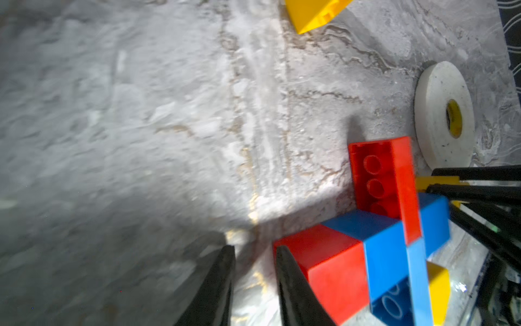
<question>Should someone who says the red-and-blue lego bar appears right of the gripper in the wrist camera view be corrected?</question>
<answer>No</answer>
<question>Does reaching the white disc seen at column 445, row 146 with the camera take a longer move than reaching the red-and-blue lego bar?</question>
<answer>Yes</answer>
<question>Which way should the camera turn, right or left, for the red-and-blue lego bar to leave the frame before whatever is at the centre of the current view does?</question>
<answer>Left</answer>
<question>A crop window starts centred on the image; to move it farther from the white disc, should it slide right or left?</question>
<answer>Left</answer>
<question>If I poke the white disc on its right side, will it slide toward the centre of the photo?</question>
<answer>Yes</answer>
